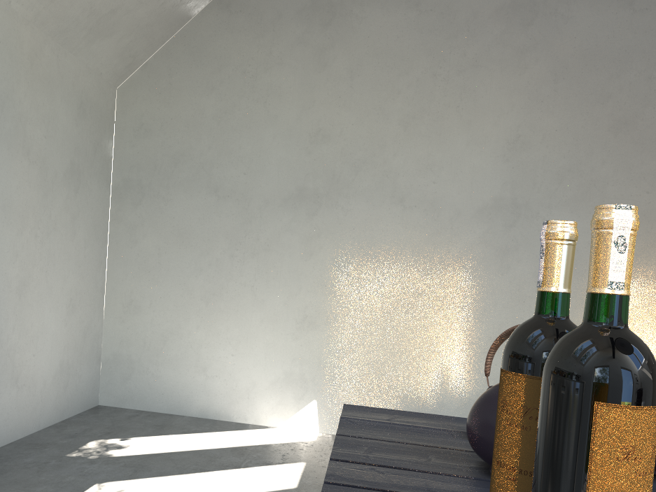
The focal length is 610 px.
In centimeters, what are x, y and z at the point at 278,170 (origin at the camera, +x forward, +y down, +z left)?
(436, -53, 35)

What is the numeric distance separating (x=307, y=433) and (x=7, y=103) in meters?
2.76

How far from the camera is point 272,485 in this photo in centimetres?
302

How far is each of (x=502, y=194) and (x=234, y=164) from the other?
1.82 m

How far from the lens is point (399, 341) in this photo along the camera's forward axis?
422cm

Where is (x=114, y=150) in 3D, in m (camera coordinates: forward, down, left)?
(4.46, -0.71, 1.57)

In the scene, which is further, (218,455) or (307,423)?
(307,423)

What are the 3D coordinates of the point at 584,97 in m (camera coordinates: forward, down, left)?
(4.25, -0.93, -1.62)

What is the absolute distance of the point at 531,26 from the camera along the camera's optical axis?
4.30 m

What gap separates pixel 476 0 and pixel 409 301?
6.64 feet

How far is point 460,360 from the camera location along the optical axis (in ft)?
13.7

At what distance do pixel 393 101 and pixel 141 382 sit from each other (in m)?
2.69

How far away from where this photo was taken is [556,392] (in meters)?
0.53

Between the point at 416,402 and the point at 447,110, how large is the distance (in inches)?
77.5

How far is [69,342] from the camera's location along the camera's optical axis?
3.88 metres

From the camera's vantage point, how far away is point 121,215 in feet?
14.5

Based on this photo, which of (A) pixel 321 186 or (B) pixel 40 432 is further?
(A) pixel 321 186

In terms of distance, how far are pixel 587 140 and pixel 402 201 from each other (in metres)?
1.20

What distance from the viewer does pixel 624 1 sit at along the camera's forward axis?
4270mm

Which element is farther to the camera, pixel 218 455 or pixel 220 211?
pixel 220 211

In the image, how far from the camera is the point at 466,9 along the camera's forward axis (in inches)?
171
